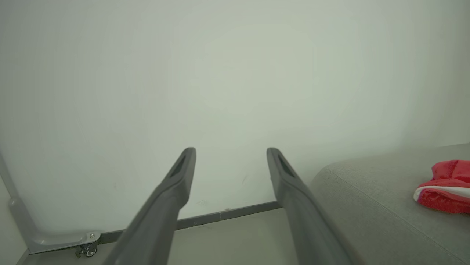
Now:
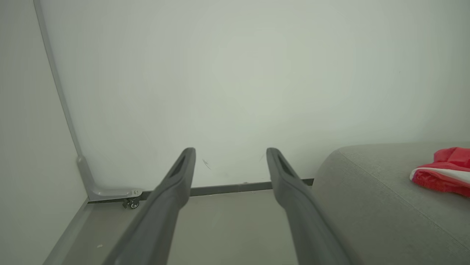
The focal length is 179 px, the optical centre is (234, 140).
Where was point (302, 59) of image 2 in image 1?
[281, 70]
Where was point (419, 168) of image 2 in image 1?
[423, 186]
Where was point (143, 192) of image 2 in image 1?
[102, 234]
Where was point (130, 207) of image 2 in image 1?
[86, 255]
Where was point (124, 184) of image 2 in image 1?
[77, 227]
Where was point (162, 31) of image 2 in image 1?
[116, 39]
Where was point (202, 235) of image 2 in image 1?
out of view
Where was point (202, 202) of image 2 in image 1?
[177, 239]
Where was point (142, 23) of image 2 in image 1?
[89, 30]
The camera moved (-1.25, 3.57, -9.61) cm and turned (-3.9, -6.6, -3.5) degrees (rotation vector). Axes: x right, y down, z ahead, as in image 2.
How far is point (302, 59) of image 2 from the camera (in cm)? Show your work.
In image 1: (281, 70)
Lens distortion: small
Corrected for the turn = (281, 70) rotated by (3.9, 6.6, 3.5) degrees = (311, 56)
Disparity in x = 311 − 302 = 9 px, too small to triangulate
Depth by eye ≈ 68.7 cm
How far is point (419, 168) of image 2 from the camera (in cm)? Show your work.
In image 1: (423, 186)
Lens distortion: too large to triangulate
Depth by eye ≈ 41.6 cm
